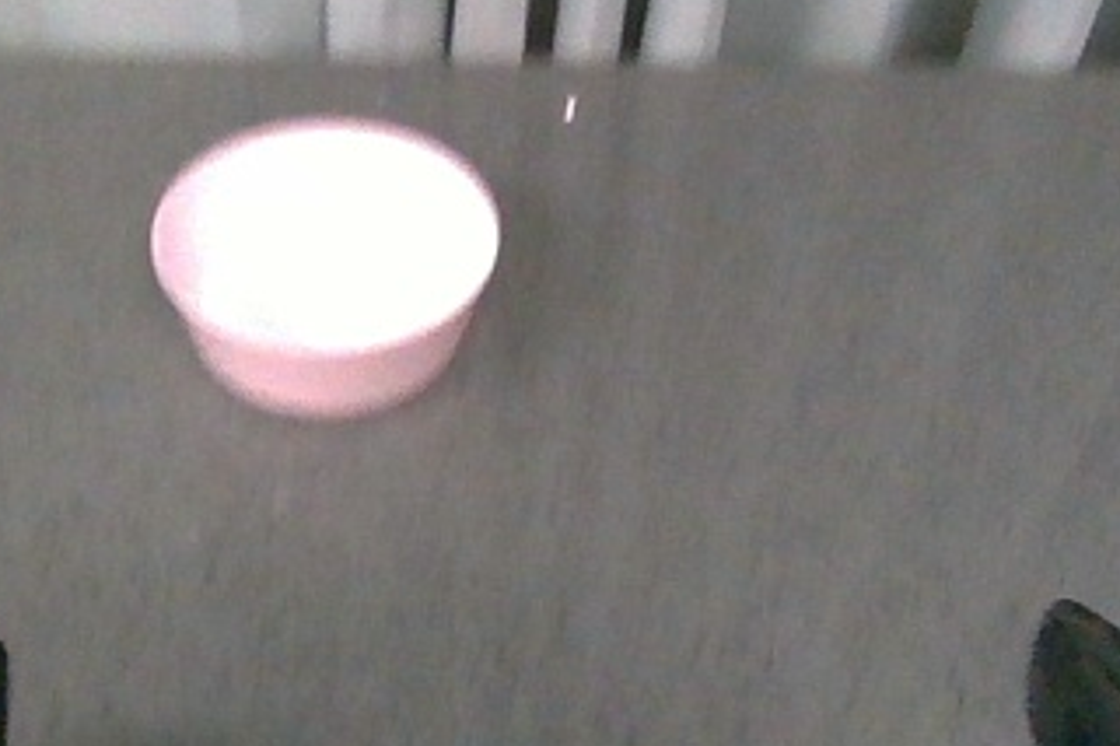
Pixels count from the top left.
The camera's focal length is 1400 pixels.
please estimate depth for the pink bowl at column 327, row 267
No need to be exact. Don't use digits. Five hundred twenty-eight millimetres
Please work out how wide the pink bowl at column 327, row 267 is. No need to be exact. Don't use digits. One hundred fifteen millimetres
